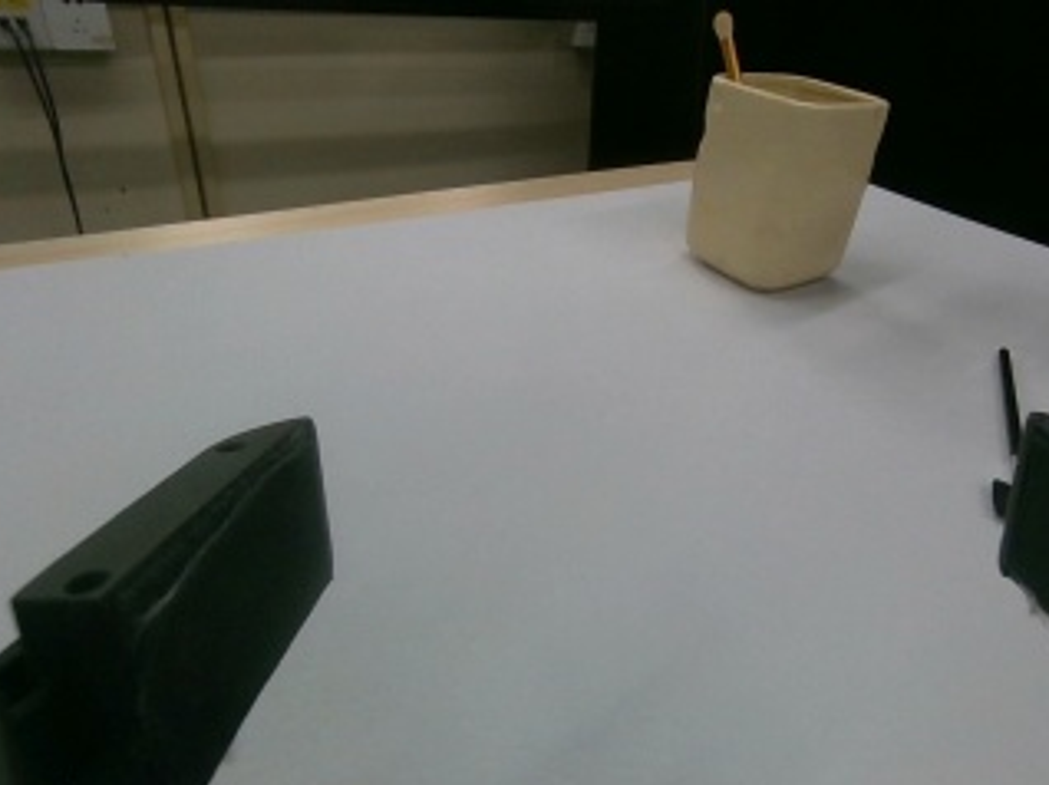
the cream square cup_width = 9.7cm.
